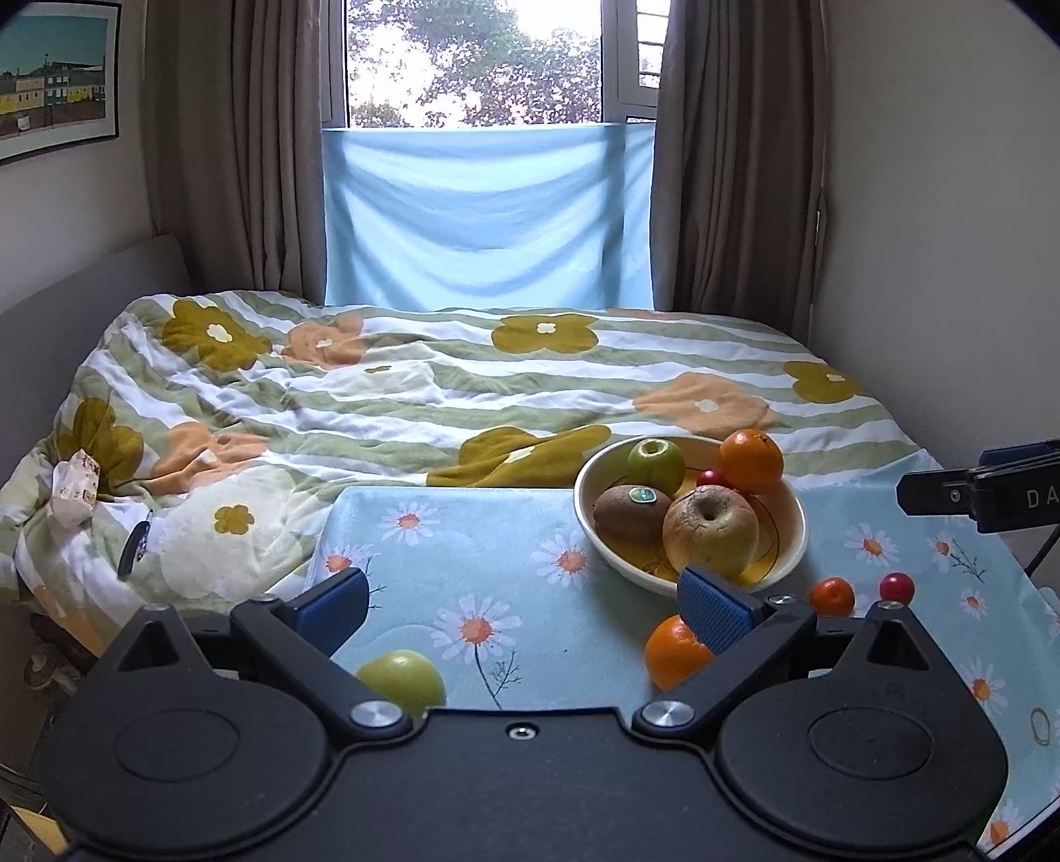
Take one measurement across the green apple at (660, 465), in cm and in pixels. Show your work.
Actual span ≈ 5.2 cm
Edge pixels: (628, 455), (685, 473)
Span in the image = √((685 − 628)² + (473 − 455)²) = 60 px
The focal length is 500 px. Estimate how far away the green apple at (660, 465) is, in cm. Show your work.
Depth = focal length × actual span ÷ span in the image = 500 × 5.2 ÷ 60 = 43.3 cm
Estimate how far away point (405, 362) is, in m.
1.093
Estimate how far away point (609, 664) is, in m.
0.304
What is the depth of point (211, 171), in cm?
114.8
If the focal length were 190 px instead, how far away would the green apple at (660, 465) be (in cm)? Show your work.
Depth = focal length × actual span ÷ span in the image = 190 × 5.2 ÷ 60 = 16.5 cm
